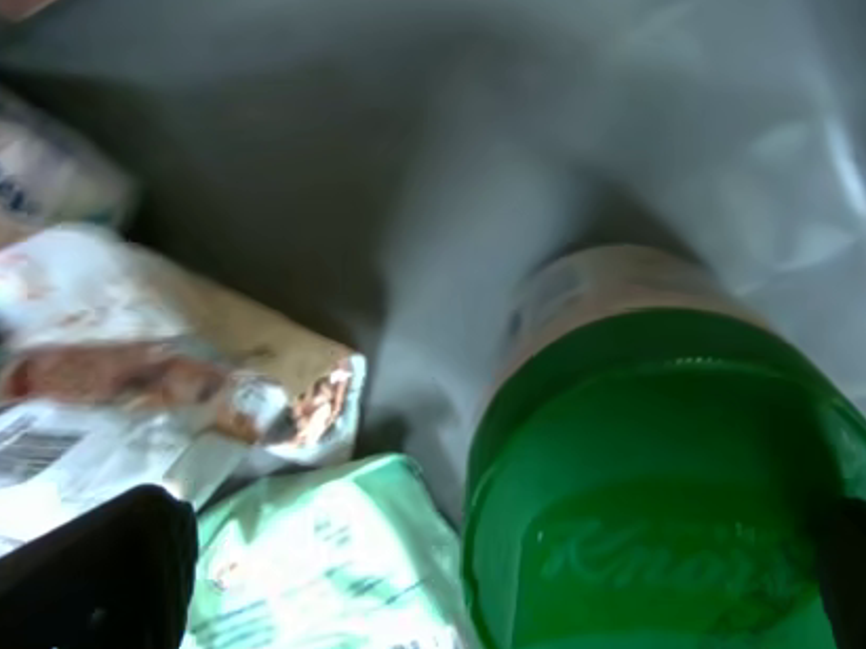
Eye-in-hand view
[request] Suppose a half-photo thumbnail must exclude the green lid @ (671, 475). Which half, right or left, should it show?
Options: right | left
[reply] left
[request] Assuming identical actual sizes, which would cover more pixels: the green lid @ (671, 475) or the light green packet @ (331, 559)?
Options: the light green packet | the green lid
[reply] the green lid
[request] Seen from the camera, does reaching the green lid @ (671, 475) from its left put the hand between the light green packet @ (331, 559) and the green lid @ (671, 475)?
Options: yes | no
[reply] yes
